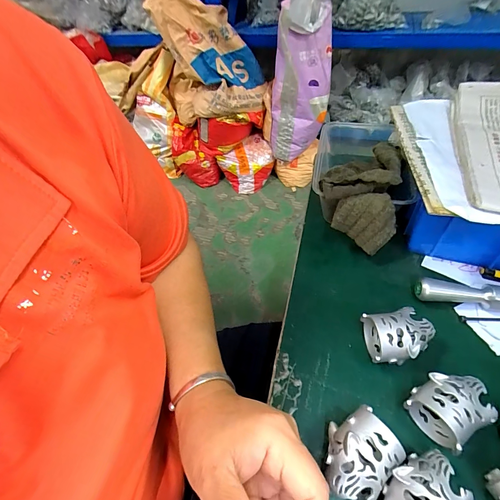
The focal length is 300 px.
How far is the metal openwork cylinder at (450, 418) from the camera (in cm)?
22.4
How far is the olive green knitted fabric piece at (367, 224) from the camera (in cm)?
31.7
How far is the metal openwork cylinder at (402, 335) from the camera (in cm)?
26.0
